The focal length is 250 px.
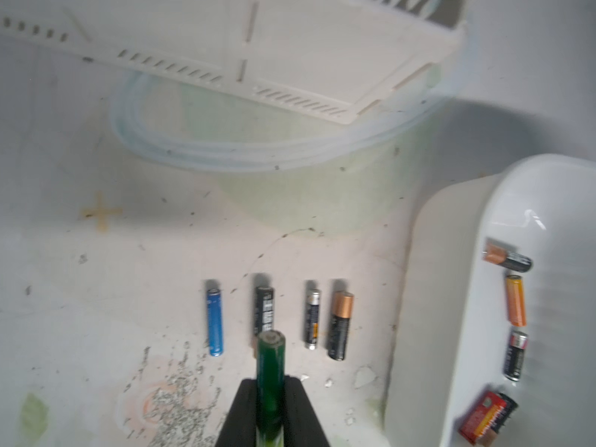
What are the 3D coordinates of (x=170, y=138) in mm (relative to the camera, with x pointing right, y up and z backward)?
(-85, 52, -160)

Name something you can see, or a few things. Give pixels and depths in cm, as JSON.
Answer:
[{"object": "green battery", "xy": [270, 356], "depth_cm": 8.0}]

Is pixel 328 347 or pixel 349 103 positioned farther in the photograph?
pixel 328 347

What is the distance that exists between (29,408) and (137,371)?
0.07 meters

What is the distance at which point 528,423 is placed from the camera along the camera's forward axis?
23.4 centimetres

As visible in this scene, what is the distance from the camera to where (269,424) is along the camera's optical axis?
7.9 cm

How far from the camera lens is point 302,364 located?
0.20 metres

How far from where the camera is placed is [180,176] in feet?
0.53

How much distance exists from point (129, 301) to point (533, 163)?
265 millimetres

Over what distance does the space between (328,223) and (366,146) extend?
0.06 metres

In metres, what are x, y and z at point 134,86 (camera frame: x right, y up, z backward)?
(-0.103, 0.080, -0.151)

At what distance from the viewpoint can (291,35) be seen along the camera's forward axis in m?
0.11

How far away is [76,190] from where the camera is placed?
5.68 inches

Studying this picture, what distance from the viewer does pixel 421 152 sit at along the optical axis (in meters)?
0.22

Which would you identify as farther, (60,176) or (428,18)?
(60,176)

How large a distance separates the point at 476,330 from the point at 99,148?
0.33 metres

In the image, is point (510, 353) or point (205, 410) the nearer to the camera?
point (205, 410)

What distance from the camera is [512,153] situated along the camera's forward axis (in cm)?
24.5
